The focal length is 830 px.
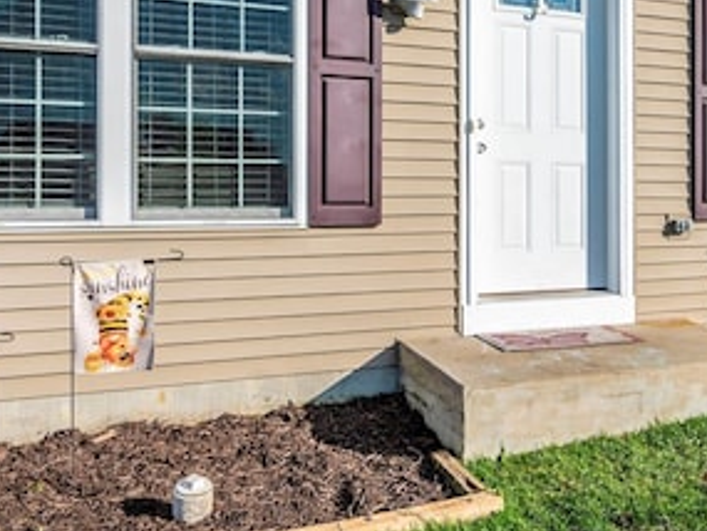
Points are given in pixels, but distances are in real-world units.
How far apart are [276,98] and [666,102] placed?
2201mm

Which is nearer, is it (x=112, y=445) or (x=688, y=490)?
(x=688, y=490)

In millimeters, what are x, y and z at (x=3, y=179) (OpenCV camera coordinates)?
(-1410, -372, 3783)

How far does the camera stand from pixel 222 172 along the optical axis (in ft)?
13.1

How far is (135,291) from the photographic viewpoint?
3.65 m

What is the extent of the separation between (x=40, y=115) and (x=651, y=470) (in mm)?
2907

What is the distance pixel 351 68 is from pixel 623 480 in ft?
7.34

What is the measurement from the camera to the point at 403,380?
4.17 metres

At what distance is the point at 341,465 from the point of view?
11.2 ft

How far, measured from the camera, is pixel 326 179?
401 cm

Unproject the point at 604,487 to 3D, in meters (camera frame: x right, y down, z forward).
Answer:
(0.93, 0.82, 3.02)

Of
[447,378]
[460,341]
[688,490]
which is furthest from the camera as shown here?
[460,341]

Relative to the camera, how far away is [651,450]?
3306 mm

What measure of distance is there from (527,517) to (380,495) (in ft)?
1.80

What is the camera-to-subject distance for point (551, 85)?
4425 millimetres

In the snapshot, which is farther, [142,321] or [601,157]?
[601,157]

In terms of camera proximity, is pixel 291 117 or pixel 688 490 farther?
pixel 291 117

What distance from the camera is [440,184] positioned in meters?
4.19

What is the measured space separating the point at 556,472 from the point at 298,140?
1.92m

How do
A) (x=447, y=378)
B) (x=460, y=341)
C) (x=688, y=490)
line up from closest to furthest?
(x=688, y=490), (x=447, y=378), (x=460, y=341)

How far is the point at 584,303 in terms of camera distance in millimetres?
4426

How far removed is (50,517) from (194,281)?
1.16 m

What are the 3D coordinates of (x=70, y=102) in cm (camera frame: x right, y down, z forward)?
(-117, -71, 380)
